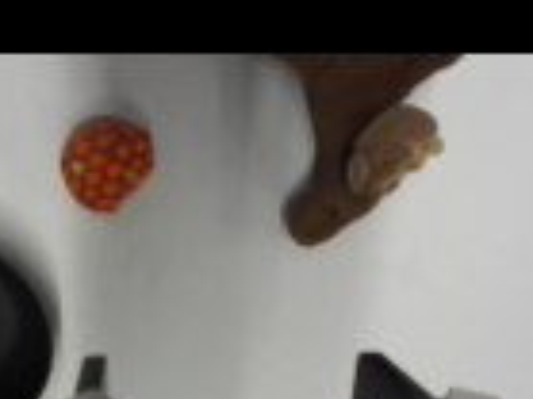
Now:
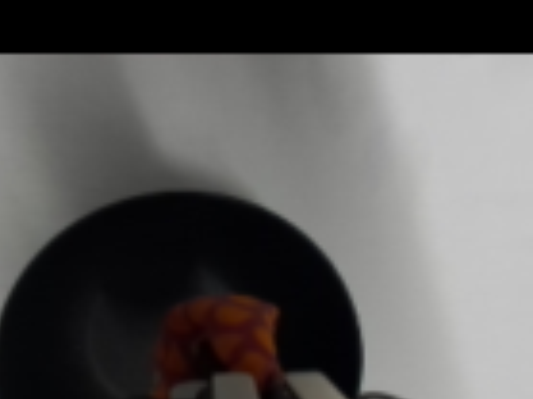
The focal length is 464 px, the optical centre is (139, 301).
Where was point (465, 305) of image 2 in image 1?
[163, 366]
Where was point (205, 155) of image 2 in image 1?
[26, 214]
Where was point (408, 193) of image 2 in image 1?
[146, 287]
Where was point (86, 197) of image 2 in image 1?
out of view
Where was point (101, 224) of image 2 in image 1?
out of view
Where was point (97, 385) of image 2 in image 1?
out of view
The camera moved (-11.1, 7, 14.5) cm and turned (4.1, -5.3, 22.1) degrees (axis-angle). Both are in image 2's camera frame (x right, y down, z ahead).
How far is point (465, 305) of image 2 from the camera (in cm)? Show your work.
Same point in image 1: (163, 366)
Lens distortion: small
With the camera's turn undone = (163, 366) rotated by (-4.1, 5.3, -22.1) degrees = (236, 378)
Parallax in x = 236 - 465 = -229 px
Pixels from centre = 236 - 139 = 97 px
Depth = (focal length × move right - pixels from centre × move ahead) / parallax = (464 × (-11.1) - 97 × 14.5) / (-229) = (-5150.4 - 1406.5) / (-229) = -6556.9 / (-229) = 28.6 cm
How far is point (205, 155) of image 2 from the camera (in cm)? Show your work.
Same point in image 1: (26, 214)
Lens distortion: small
With the camera's turn undone = (26, 214) rotated by (-4.1, 5.3, -22.1) degrees = (53, 288)
Parallax in x = 53 - 205 = -152 px
Pixels from centre = 53 - 139 = -86 px
Depth = (focal length × move right - pixels from centre × move ahead) / parallax = (464 × (-11.1) - (-86) × 14.5) / (-152) = (-5150.4 - (-1247)) / (-152) = -3903.4 / (-152) = 25.7 cm
